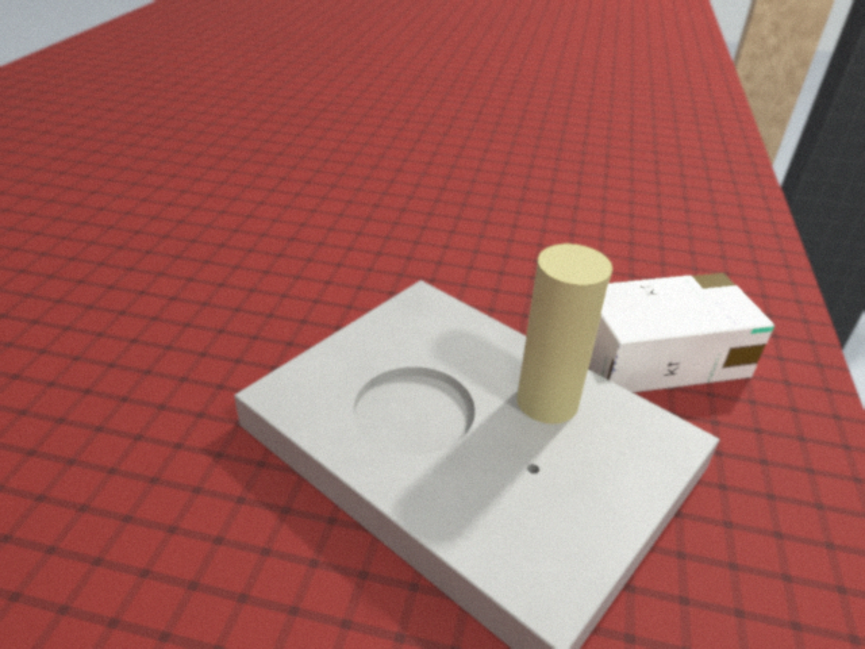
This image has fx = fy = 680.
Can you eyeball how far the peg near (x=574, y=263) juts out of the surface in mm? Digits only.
68
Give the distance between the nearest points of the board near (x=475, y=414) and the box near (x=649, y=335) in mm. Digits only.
8
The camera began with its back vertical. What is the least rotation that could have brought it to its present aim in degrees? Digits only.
38
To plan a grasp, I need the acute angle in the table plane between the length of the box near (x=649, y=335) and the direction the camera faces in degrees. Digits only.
76
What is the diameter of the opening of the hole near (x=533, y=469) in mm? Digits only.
5
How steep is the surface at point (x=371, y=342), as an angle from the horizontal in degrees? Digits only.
0
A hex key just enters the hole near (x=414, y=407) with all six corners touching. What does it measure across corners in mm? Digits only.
49
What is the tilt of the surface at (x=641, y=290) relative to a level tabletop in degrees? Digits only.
0
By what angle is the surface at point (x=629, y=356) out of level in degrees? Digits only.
90
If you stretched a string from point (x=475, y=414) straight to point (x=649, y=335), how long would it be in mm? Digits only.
85
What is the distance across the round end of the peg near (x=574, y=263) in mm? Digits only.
26
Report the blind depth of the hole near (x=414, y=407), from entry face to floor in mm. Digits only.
5
